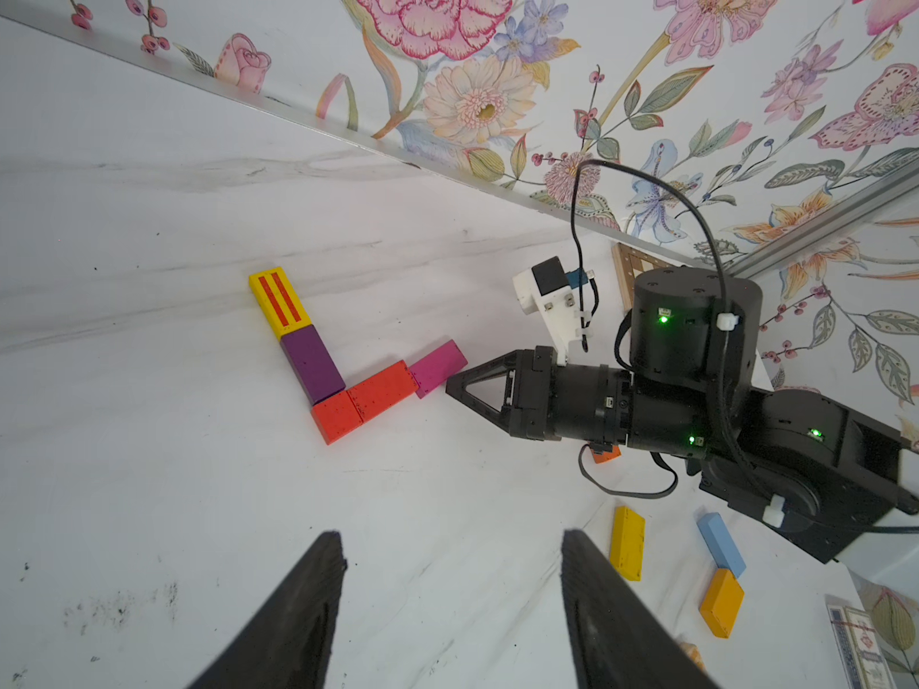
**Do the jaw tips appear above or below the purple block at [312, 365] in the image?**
below

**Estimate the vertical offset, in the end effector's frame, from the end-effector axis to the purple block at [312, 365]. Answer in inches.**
down 3 inches

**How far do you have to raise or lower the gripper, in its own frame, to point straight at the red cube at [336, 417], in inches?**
down 4 inches

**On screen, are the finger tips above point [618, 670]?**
yes

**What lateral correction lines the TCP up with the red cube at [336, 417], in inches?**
left 4 inches

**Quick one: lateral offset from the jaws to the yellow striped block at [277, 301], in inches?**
left 6 inches

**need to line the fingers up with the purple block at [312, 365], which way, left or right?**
left

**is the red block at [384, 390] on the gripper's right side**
no

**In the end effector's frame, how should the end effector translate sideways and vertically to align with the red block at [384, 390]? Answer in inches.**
left 2 inches / down 4 inches

